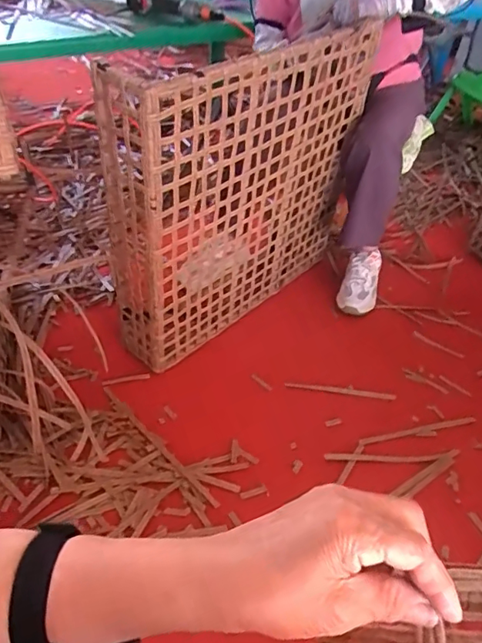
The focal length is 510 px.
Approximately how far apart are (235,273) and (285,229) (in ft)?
0.550

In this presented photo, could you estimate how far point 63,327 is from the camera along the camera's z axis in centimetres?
115.7

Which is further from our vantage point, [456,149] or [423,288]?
[456,149]

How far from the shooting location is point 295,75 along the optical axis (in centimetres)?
90.8

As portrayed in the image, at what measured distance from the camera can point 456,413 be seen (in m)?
1.130

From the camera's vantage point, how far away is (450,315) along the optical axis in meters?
1.336

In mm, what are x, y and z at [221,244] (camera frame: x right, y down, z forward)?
(-40, -155, 1025)

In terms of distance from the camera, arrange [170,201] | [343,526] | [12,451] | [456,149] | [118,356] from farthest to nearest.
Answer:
[456,149], [118,356], [12,451], [170,201], [343,526]

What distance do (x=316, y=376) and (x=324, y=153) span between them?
0.502 metres

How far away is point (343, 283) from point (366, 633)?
1074mm

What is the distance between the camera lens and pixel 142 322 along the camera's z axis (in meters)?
1.078

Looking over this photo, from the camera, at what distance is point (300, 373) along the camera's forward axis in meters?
1.167

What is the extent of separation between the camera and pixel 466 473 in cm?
102.9

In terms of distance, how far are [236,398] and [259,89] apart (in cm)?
60.8

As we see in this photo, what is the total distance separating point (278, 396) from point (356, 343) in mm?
252

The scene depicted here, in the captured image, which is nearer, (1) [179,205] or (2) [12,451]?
(1) [179,205]

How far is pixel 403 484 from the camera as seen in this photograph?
1018 mm

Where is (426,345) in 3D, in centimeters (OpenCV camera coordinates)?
(46.4, 6.1, 126.9)

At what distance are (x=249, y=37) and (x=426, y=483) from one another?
46.62 inches

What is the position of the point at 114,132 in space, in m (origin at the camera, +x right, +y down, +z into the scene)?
(-0.191, -0.284, 0.767)

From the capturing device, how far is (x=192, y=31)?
125.3cm

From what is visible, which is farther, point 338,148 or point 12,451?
point 338,148

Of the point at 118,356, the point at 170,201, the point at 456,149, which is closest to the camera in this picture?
the point at 170,201
